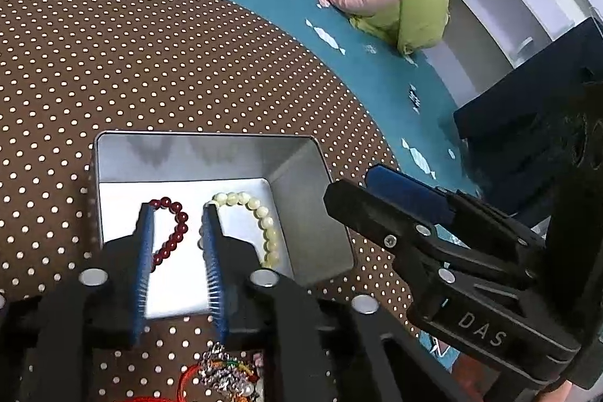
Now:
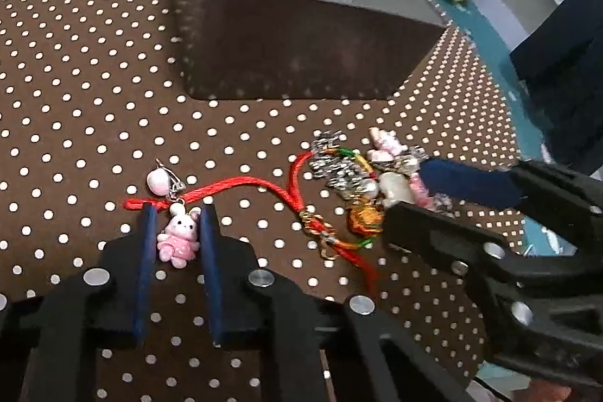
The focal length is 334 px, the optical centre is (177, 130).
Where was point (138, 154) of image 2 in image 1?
hidden
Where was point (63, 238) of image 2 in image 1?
out of view
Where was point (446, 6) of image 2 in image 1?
[393, 59]
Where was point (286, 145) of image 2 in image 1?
[180, 359]
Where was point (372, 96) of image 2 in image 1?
hidden
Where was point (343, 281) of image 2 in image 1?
out of view
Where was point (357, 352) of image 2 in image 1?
on the gripper
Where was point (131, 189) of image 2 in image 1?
hidden
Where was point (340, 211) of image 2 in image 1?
out of view
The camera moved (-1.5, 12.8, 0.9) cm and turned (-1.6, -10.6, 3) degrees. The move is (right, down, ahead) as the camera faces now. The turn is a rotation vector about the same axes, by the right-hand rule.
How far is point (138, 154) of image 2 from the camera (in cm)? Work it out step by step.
Same point in image 1: hidden, so can't triangulate
Estimated depth ≈ 15.0 cm
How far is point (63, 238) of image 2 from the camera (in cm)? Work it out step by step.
Same point in image 1: out of view, so can't triangulate
Estimated depth ≈ 12.5 cm
